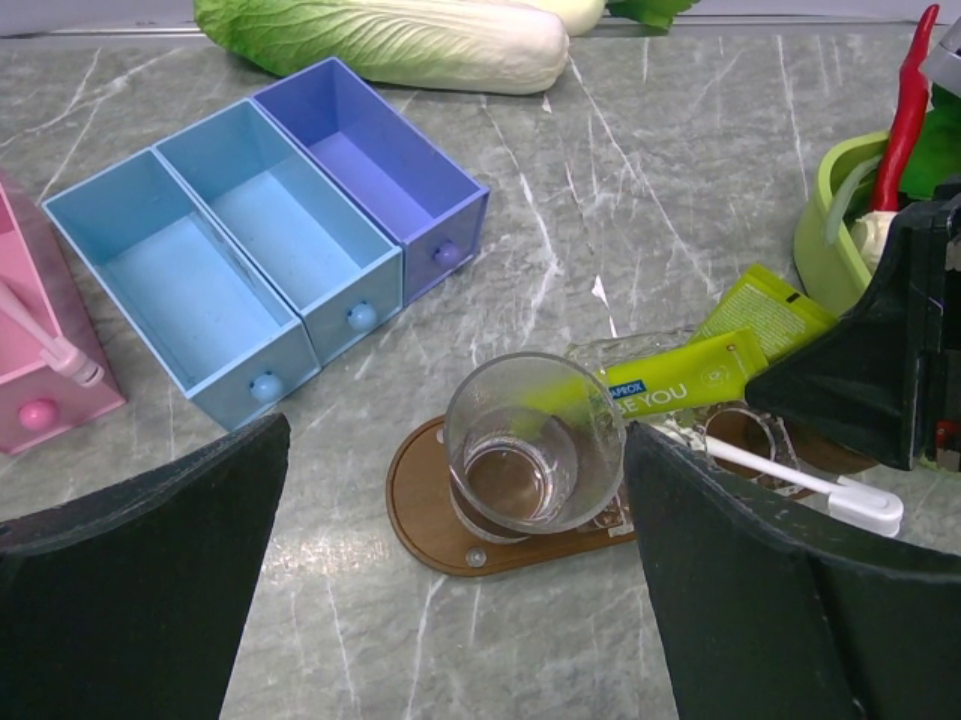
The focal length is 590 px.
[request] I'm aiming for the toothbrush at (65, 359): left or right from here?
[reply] Left
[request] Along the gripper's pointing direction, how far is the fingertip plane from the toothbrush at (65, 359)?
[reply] 10.7 centimetres
